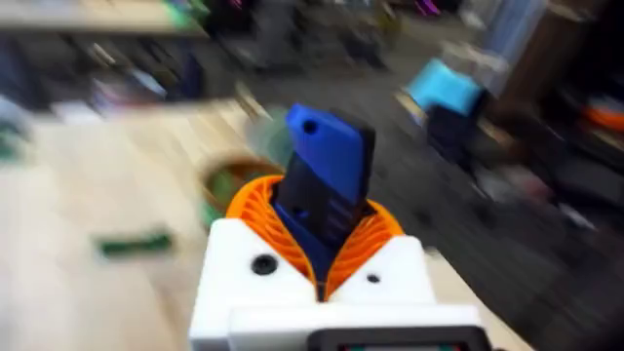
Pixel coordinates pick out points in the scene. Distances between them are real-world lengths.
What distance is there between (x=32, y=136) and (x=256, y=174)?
0.490m

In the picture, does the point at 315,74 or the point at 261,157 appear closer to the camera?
the point at 261,157

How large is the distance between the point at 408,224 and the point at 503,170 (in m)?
1.123

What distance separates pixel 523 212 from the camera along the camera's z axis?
2521 mm

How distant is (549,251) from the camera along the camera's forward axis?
7.189 feet

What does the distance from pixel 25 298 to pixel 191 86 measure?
197.1 centimetres

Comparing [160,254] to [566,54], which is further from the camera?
[566,54]

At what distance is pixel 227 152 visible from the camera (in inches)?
31.74

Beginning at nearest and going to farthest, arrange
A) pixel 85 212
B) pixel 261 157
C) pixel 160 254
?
pixel 160 254
pixel 85 212
pixel 261 157

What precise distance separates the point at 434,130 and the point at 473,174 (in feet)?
1.170

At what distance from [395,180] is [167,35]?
5.693ft

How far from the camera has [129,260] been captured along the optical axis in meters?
0.501

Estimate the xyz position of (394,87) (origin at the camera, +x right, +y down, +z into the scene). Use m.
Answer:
(1.033, -1.100, 4.736)

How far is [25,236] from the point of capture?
1.662ft

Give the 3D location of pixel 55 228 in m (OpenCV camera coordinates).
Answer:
(-0.386, 0.087, 0.526)

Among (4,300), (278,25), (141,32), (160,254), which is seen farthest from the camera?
(278,25)

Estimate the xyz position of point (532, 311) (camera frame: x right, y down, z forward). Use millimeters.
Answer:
(1059, 694, 1745)

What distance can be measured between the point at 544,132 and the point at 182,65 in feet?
9.035

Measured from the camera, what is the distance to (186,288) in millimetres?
479

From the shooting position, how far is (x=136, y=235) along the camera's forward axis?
545mm

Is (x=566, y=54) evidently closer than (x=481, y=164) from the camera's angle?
No

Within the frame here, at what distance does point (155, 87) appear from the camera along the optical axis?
3.480 ft

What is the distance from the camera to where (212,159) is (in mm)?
770
